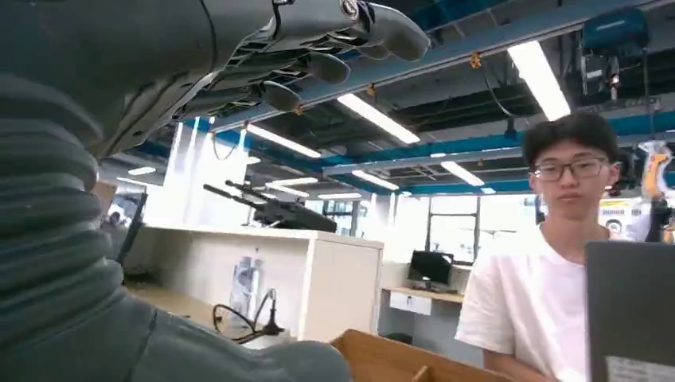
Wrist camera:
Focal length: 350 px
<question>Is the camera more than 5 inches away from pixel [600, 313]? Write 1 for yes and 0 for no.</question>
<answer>1</answer>
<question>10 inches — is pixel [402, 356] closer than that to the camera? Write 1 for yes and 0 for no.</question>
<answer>0</answer>
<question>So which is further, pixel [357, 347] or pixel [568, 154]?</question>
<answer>Pixel [568, 154] lies farther out.</answer>
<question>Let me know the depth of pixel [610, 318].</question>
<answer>Maybe 11.4 inches.</answer>
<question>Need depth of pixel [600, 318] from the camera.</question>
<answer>11.6 inches, roughly.</answer>
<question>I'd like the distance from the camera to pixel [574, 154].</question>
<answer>It's about 25.8 inches away.</answer>
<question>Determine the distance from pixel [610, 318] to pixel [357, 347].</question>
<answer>They're about 8.8 inches apart.</answer>
